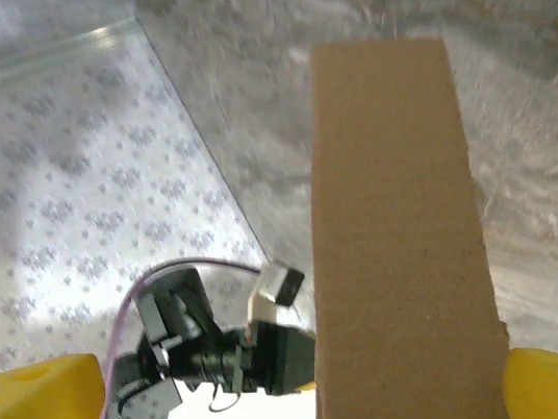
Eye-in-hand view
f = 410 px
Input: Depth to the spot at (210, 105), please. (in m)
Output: 0.67 meters
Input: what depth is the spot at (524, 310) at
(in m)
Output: 0.31 meters
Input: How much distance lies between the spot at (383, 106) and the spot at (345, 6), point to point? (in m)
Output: 0.21 meters
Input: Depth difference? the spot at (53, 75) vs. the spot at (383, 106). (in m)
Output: 0.59 meters
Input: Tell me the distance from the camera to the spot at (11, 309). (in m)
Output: 0.70 meters
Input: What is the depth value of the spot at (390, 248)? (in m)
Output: 0.12 meters
